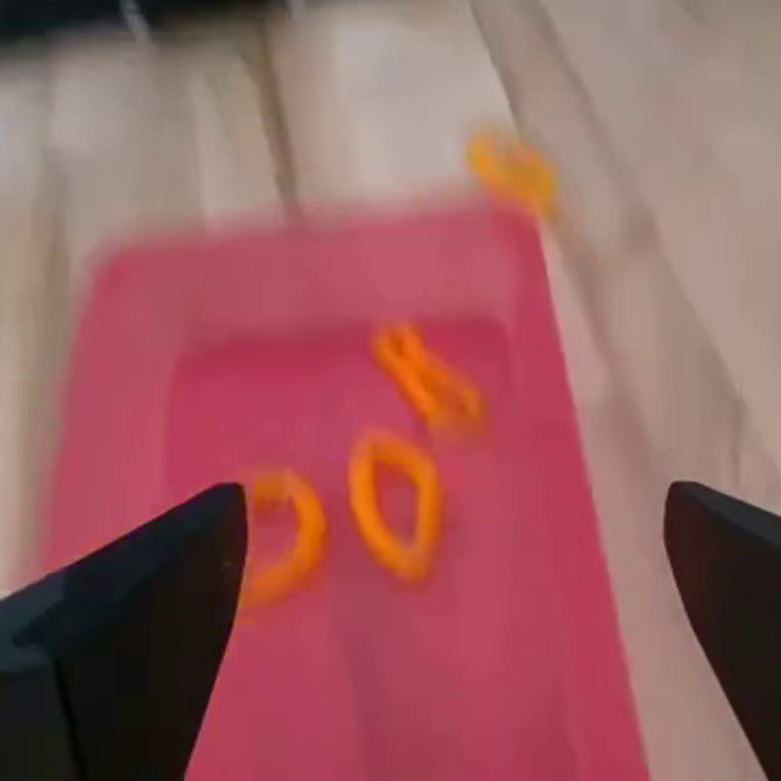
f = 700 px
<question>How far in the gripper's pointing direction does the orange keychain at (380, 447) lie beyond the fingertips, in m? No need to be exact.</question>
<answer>about 0.18 m</answer>
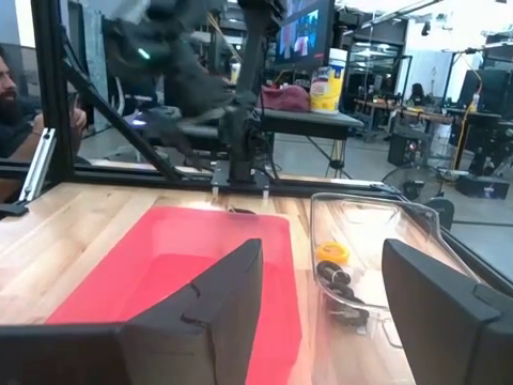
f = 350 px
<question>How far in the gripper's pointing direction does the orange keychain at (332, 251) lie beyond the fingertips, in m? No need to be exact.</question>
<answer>about 0.38 m</answer>
